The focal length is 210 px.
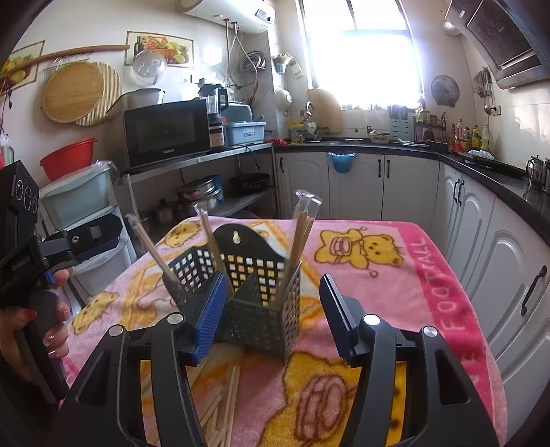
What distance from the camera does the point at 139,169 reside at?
0.753 m

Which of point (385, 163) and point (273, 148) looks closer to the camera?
point (385, 163)

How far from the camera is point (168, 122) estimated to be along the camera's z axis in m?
0.758

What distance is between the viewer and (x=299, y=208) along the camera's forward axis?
237mm

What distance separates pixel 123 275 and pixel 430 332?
61.2 centimetres

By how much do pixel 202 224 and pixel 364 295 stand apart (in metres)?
0.290

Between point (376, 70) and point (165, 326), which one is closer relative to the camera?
point (165, 326)

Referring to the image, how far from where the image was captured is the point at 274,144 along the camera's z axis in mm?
1571

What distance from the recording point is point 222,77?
4.746 feet

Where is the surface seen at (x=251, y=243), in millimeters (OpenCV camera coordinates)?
(-27, 22, 270)

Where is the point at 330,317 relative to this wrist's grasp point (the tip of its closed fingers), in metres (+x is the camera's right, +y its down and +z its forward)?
(0.028, 0.008, -0.034)

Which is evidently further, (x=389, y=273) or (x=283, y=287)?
(x=389, y=273)

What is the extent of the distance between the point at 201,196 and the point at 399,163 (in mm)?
1269

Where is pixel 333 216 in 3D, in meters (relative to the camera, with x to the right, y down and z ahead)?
(0.482, -0.074, 1.623)

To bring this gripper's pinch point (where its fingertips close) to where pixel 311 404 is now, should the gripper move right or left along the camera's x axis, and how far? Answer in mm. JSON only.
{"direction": "right", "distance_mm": 44}

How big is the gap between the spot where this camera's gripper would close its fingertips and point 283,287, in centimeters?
12.0

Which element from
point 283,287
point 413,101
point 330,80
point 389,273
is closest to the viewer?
point 283,287

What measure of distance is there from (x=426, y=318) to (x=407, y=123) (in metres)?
1.850

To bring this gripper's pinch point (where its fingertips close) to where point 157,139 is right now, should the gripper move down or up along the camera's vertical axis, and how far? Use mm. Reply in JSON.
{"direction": "up", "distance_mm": 406}

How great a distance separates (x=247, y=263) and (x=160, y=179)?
118.2cm

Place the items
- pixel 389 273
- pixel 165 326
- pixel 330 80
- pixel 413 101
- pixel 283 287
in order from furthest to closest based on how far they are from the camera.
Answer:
pixel 330 80, pixel 413 101, pixel 389 273, pixel 283 287, pixel 165 326

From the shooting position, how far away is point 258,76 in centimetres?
161.0

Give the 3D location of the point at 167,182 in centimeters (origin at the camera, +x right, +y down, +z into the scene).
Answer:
(-68.5, -28.7, 123.4)

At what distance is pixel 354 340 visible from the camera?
2.76 inches

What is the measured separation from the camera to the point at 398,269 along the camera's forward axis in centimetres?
37.7

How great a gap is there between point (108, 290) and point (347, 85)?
2.297 m

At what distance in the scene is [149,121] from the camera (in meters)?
0.699
